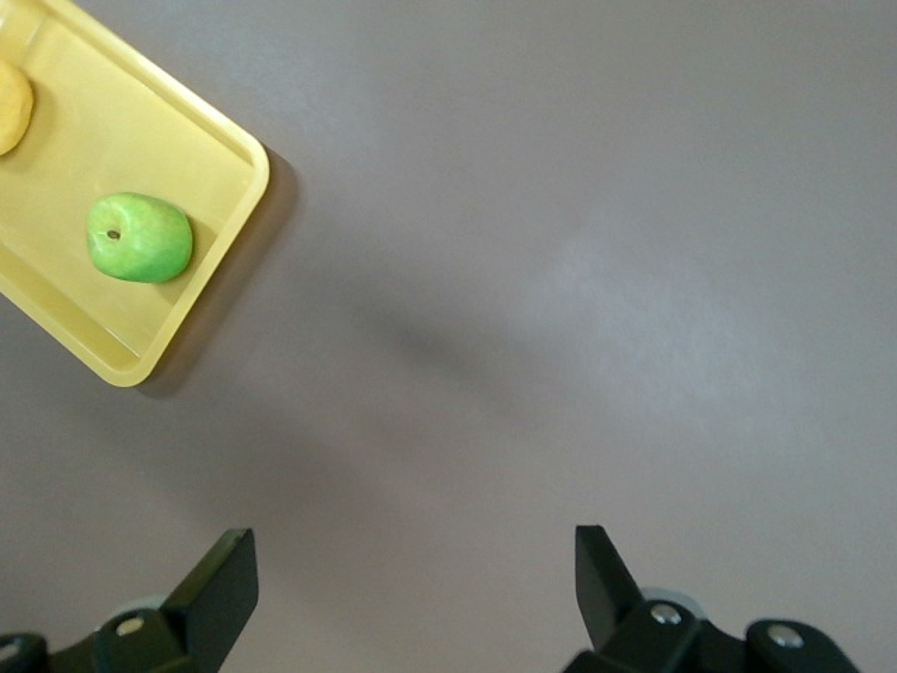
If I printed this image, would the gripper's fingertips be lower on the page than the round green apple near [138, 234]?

yes

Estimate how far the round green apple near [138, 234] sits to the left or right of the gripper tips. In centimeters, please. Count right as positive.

-24.3

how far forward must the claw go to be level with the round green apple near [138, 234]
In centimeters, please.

29.4

